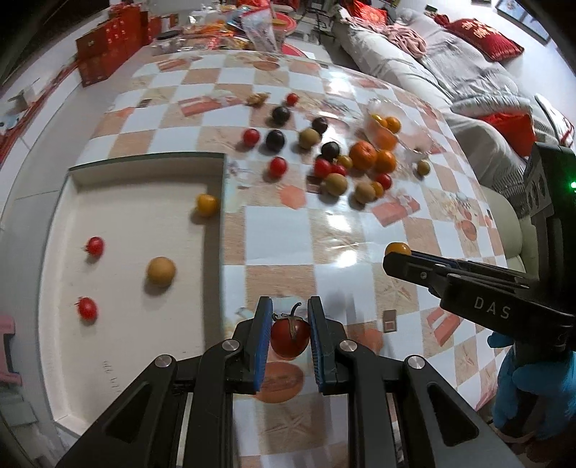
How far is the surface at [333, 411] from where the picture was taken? From the viewpoint of this photo, the surface at [333, 411] is 169 mm away.
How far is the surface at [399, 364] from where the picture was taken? From the viewpoint of this photo, the surface at [399, 364] is 70 mm away.
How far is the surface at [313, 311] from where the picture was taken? From the viewpoint of this photo, the surface at [313, 311] is 107 mm away.
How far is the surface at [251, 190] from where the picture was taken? From the viewpoint of this photo, the surface at [251, 190] is 231 mm away.
